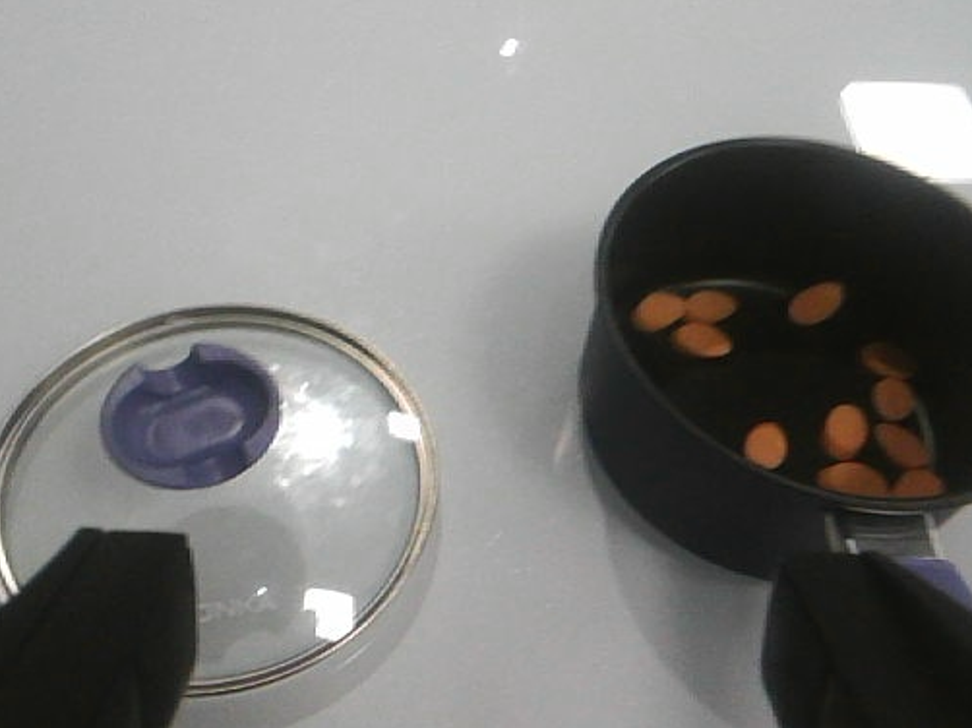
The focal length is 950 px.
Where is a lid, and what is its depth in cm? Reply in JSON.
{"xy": [248, 430], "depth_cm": 33.5}
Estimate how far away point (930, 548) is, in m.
0.300
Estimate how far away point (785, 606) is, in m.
0.102
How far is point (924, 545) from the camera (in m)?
0.300
